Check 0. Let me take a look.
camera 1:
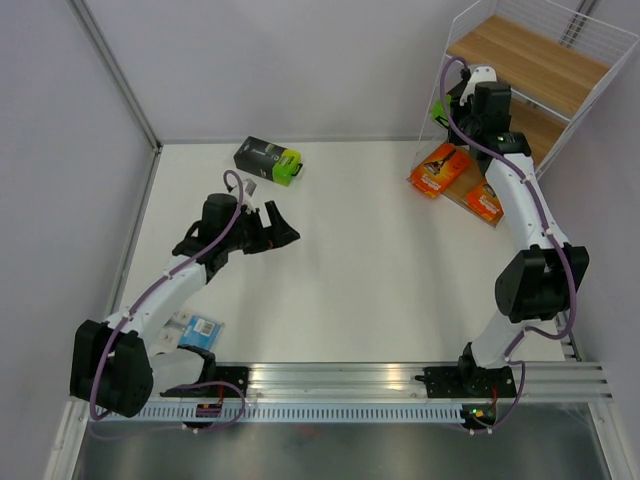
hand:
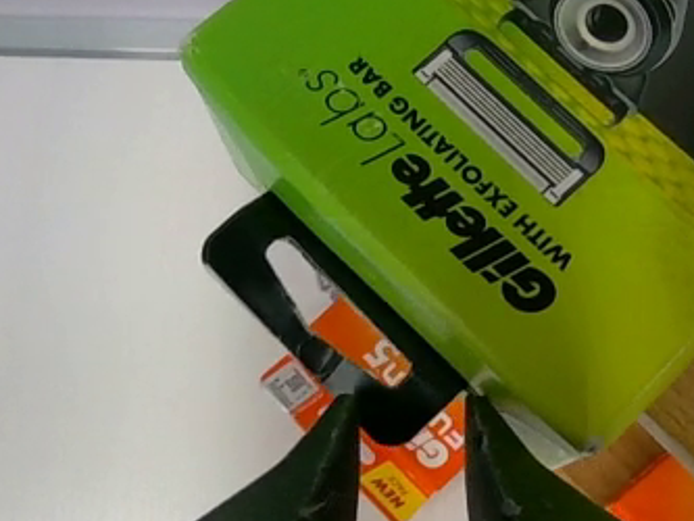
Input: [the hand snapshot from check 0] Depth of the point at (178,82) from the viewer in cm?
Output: 48.3 centimetres
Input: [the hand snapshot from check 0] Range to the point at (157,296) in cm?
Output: 44.5 centimetres
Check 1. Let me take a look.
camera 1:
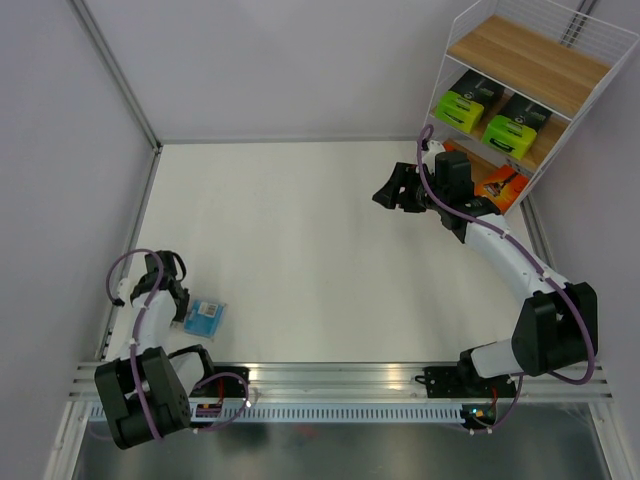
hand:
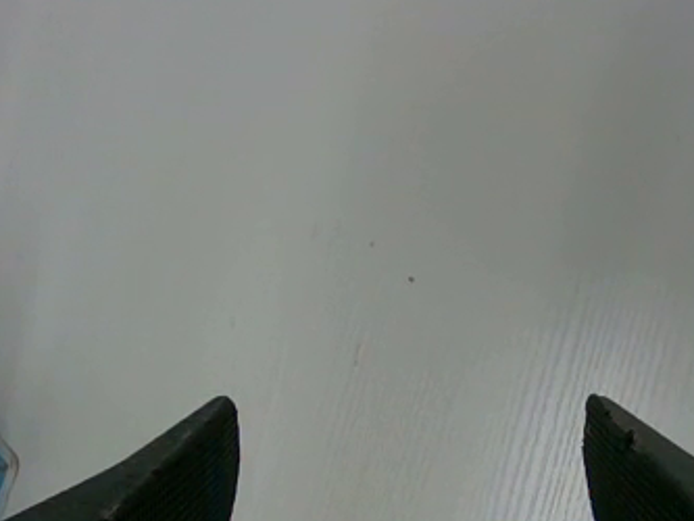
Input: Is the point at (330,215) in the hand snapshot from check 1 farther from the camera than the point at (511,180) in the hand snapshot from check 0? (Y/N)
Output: Y
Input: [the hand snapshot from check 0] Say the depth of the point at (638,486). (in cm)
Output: 36.7 centimetres
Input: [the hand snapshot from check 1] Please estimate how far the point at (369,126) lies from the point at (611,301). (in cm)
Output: 15.3 centimetres
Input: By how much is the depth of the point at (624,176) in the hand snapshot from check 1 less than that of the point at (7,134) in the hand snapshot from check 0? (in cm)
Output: 15.1 centimetres
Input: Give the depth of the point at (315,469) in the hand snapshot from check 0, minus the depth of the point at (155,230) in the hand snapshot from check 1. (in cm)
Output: -38.7 centimetres
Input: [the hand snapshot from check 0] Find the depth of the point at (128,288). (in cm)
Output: 44.8 centimetres
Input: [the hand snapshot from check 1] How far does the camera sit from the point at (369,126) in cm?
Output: 40.9 centimetres
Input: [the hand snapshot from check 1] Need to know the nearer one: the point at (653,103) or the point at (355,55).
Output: the point at (653,103)
